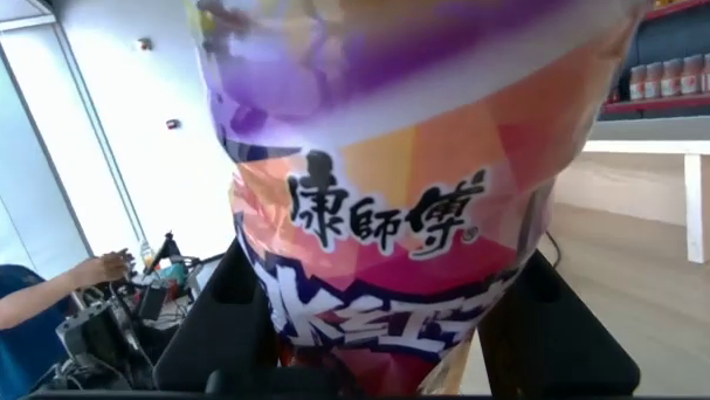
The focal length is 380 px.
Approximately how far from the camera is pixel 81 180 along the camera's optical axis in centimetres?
294.8

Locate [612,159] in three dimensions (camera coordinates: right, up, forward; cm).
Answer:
(45.7, 7.2, 69.3)

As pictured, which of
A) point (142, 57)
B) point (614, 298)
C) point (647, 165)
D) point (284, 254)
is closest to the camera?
point (284, 254)

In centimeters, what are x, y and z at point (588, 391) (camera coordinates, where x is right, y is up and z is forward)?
(4.0, -3.3, 6.6)

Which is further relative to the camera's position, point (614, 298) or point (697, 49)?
point (697, 49)

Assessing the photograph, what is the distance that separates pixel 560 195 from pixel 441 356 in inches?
34.51

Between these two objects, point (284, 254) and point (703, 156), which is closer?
point (284, 254)

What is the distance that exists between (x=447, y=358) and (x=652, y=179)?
73.1 cm

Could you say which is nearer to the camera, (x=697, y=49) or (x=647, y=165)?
(x=647, y=165)

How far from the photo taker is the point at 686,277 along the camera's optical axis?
0.50 metres

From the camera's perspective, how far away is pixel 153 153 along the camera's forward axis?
3083 millimetres

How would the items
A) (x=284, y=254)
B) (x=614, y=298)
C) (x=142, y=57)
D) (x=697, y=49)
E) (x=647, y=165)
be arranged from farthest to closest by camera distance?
(x=142, y=57) → (x=697, y=49) → (x=647, y=165) → (x=614, y=298) → (x=284, y=254)

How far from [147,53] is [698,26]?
336.0cm

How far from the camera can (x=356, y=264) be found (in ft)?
0.20

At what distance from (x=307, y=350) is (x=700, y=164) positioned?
629mm

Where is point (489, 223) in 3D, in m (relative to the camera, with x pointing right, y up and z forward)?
(0.021, -0.004, 0.061)

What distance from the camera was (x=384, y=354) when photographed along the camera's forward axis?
0.08 m

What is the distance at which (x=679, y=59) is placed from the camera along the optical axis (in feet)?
5.93

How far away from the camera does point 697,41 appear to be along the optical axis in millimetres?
1726

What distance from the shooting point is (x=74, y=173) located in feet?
9.61

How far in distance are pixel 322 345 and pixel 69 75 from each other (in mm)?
3614

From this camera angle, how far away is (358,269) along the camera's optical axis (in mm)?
63
